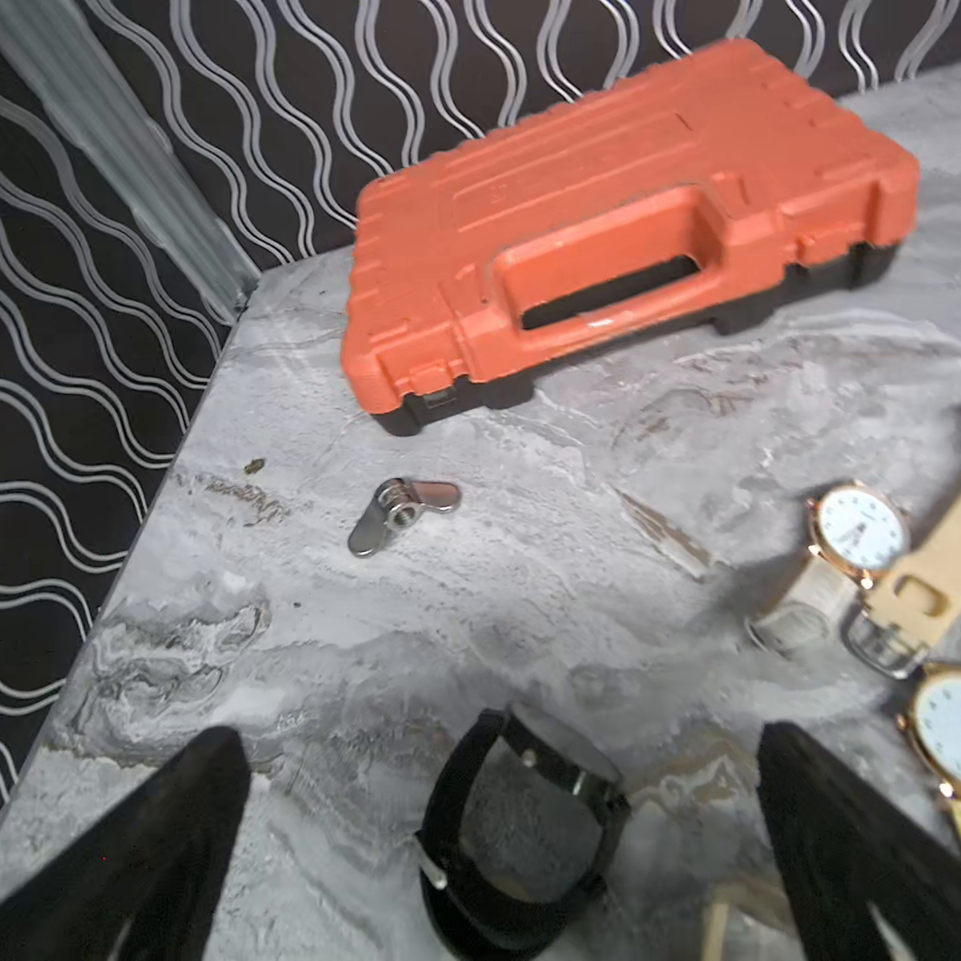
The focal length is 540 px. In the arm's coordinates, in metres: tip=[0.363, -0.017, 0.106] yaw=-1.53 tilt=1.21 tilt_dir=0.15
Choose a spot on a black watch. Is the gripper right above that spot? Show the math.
Black watch: pixel (518, 838)
Spot straight below the gripper: (597, 845)
Gap right in the image ≈ -0.026 m
Gap up in the image ≈ 0.003 m
Image right, in the arm's axes = (cos(yaw), sin(yaw)) = (cos(-1.53), sin(-1.53)) = (0.041, -0.999)
Image up, in the arm's axes = (-sin(yaw), cos(yaw)) = (0.999, 0.041)
Move = gap right × image right + gap up × image up = -0.026 × (0.041, -0.999) + 0.003 × (0.999, 0.041) = (0.002, 0.026) m
Goal = tip + move = (0.363, -0.017) + (0.002, 0.026) = (0.365, 0.009) m
Length of the move = √(0.002² + 0.026²) = 0.026 m
Lined up (within 0.02 m)? 0.026 ≥ 0.02, so no
